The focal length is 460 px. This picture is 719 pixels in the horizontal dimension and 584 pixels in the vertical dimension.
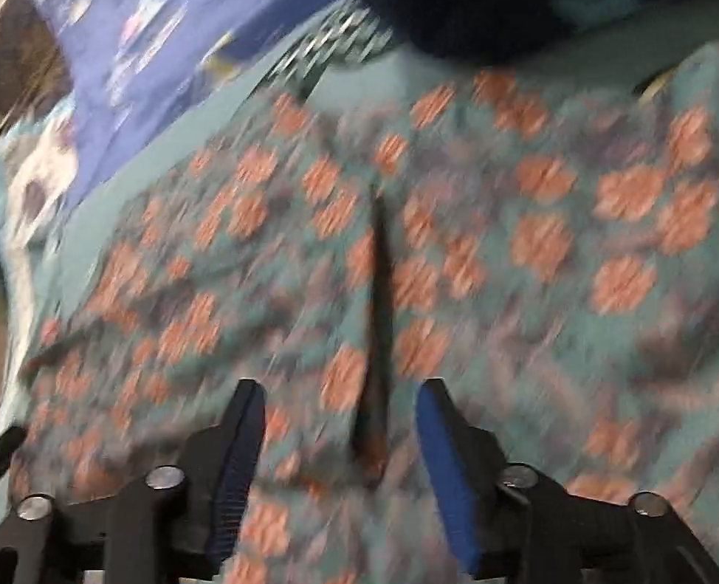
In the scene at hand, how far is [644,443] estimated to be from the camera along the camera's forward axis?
81mm

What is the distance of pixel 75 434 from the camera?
0.229 metres

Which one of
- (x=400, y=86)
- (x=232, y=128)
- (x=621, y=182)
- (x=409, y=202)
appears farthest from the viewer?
(x=232, y=128)

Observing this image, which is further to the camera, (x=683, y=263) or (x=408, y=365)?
(x=408, y=365)

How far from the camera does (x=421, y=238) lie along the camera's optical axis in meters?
0.143

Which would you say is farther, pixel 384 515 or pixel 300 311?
pixel 300 311

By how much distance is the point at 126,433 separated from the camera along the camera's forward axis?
0.637 feet

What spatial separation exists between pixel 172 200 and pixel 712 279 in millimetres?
276

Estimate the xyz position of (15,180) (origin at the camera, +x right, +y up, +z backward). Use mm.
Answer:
(-865, 275, -888)

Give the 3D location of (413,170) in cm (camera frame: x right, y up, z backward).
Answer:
(1.9, 4.3, -15.7)

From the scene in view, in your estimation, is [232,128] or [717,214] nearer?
[717,214]

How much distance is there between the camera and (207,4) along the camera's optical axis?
0.525 meters

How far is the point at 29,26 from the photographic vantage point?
80.7 centimetres

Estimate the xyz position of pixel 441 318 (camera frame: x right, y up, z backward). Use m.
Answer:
(0.023, -0.008, -0.128)

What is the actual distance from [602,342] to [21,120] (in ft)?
4.431

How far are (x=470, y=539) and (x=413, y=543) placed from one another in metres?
0.041

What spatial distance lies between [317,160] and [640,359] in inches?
5.90

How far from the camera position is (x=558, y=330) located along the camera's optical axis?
0.349 ft

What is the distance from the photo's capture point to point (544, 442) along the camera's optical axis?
96mm

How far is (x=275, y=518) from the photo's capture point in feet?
0.414

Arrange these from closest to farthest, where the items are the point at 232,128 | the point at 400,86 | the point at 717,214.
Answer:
the point at 717,214
the point at 400,86
the point at 232,128

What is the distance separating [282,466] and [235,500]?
0.055m

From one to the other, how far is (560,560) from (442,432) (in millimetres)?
40
